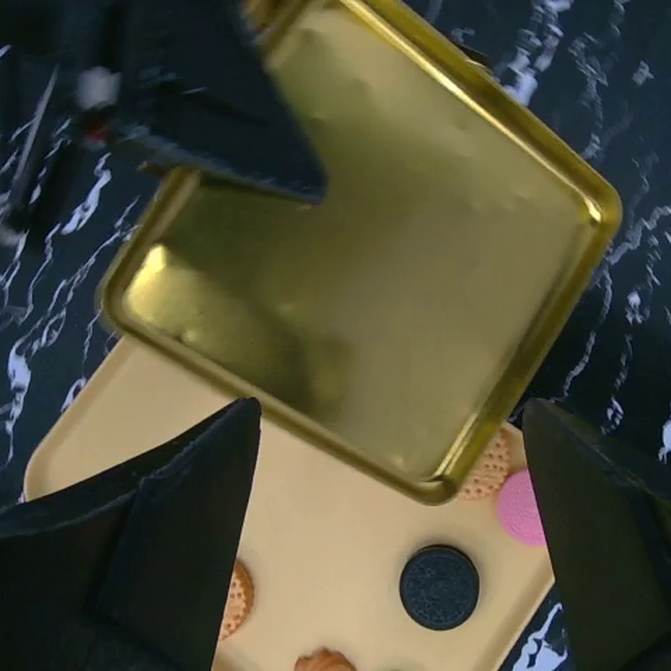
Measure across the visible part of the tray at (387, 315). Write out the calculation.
Physical span ≈ 17.2 cm
Edges: (267, 411), (476, 67)
Apparent span = √((476 - 267)² + (411 - 67)²) = 403 px
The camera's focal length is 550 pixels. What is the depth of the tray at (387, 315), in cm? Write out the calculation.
Depth = focal length × physical span / apparent span = 550 × 17.2 / 403 = 23.5 cm
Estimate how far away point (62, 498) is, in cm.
8.3
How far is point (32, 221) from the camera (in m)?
0.40
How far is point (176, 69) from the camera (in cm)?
17.8
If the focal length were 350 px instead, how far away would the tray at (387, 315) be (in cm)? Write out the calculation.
Depth = focal length × physical span / apparent span = 350 × 17.2 / 403 = 14.9 cm
